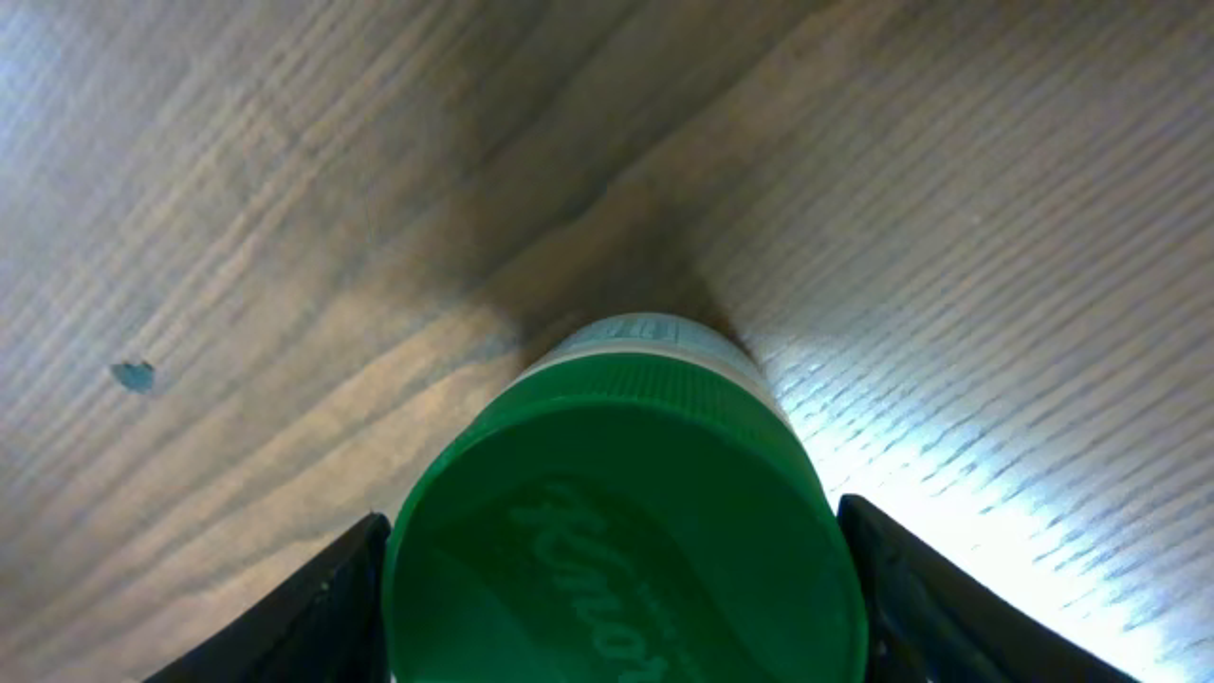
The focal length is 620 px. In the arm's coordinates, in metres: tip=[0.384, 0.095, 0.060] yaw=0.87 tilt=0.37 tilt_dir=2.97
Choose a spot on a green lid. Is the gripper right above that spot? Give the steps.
Green lid: pixel (617, 551)
Spot straight below the gripper: (599, 564)
Offset right in the image ≈ 0.006 m
Offset up in the image ≈ 0.012 m
Image right, in the arm's axes = (cos(yaw), sin(yaw)) = (cos(0.87), sin(0.87)) = (0.645, 0.764)
Image up, in the arm's axes = (-sin(yaw), cos(yaw)) = (-0.764, 0.645)
Move = offset right × image right + offset up × image up = 0.006 × (0.645, 0.764) + 0.012 × (-0.764, 0.645) = (-0.005, 0.012) m
Goal = tip + move = (0.384, 0.095) + (-0.005, 0.012) = (0.379, 0.107) m
Length of the move = √((-0.005)² + 0.012²) = 0.013 m
Lined up (within 0.02 m)? 0.013 < 0.02, so yes
